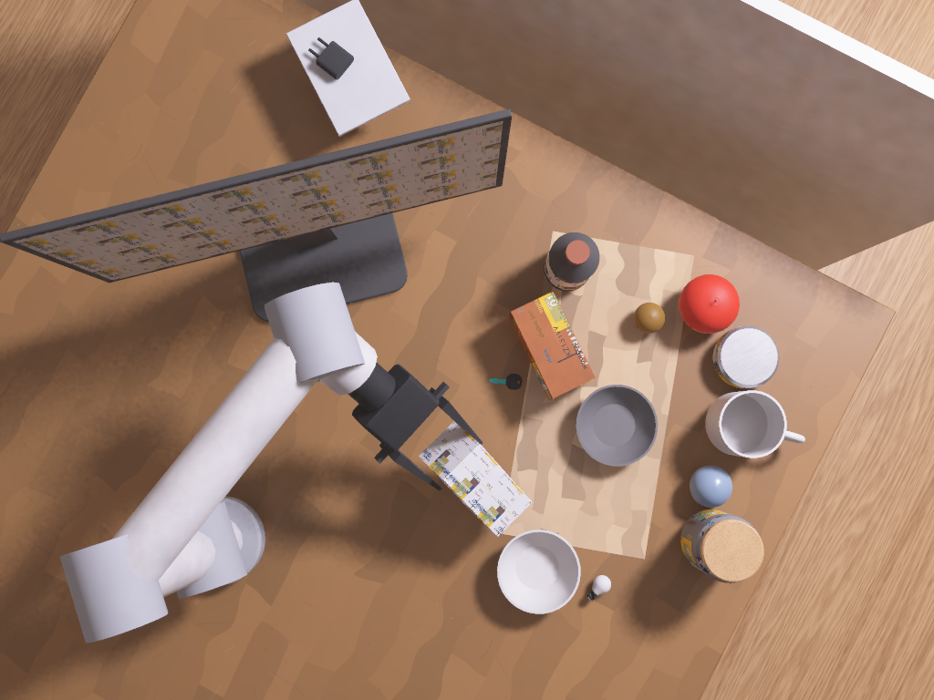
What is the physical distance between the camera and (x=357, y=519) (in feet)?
4.852

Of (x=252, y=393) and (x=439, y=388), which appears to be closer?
(x=252, y=393)

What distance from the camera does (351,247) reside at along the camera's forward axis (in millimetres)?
1493

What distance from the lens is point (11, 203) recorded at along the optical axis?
2.403 m

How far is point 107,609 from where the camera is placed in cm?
112.8

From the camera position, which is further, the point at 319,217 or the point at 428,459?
the point at 428,459

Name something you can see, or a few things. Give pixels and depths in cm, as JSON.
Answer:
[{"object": "key", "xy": [509, 381], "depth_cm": 148.7}, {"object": "can", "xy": [746, 356], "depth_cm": 145.7}]

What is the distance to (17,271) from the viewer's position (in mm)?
1502

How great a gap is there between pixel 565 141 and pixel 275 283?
1.485 feet

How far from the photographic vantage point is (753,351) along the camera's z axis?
1.457 meters

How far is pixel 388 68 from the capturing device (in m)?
1.435

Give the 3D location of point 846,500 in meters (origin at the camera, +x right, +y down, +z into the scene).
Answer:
(0.834, 0.331, 2.357)

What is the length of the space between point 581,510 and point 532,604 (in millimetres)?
144

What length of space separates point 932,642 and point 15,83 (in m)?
2.382

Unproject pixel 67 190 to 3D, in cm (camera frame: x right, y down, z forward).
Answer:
(-56.1, -22.4, 150.9)

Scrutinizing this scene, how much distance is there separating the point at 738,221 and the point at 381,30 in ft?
2.534

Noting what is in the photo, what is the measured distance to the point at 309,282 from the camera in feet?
4.888

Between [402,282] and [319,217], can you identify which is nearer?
[319,217]
